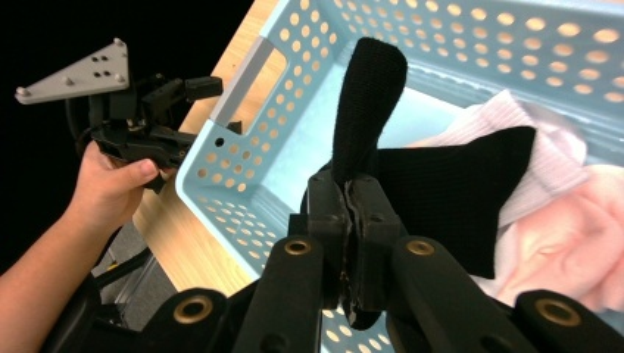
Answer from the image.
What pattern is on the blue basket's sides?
rows of round holes
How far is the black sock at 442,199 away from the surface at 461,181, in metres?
0.016
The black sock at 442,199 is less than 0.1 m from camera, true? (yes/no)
No
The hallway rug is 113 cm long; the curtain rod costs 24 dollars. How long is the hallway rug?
113 cm
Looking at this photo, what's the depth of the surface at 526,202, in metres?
0.183
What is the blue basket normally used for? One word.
laundry
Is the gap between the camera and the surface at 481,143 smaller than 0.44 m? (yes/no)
Yes
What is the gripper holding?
a black sock
